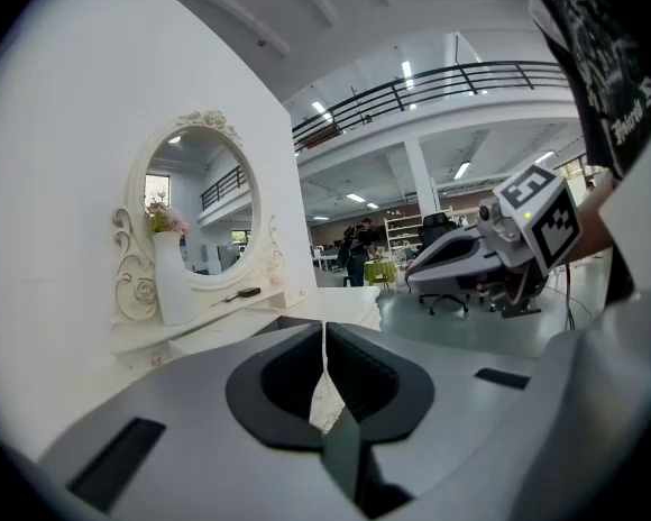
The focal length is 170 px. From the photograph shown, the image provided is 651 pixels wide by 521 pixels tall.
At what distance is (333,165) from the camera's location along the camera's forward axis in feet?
8.946

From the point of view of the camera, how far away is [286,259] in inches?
33.16

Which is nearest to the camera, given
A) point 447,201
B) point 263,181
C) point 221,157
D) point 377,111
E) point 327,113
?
point 221,157

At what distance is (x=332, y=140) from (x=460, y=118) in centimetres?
209.7

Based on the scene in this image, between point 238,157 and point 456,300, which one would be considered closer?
point 238,157

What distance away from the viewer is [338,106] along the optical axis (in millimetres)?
2484

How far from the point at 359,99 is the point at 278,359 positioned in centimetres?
391.5

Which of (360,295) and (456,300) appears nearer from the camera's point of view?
(360,295)

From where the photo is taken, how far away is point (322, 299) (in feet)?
2.416

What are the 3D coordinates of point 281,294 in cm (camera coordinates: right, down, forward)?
(-17.6, 13.8, 65.8)

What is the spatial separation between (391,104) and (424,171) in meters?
1.507

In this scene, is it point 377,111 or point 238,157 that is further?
point 377,111

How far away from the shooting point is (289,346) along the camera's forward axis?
0.257ft

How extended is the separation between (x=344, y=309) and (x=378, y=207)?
477.7cm

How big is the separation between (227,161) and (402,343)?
0.849 m

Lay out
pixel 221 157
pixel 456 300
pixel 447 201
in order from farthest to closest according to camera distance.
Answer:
pixel 447 201 → pixel 456 300 → pixel 221 157

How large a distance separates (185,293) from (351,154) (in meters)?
2.958

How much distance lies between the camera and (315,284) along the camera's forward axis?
43.33 inches

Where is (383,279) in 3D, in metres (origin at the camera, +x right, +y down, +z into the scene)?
(1.216, 0.401, 3.469)

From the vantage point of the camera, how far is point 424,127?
1.849 m

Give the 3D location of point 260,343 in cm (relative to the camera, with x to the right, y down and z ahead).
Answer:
(-3.3, 4.3, 8.1)

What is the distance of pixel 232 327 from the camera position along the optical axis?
0.363 m

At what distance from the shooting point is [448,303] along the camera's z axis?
1885 mm
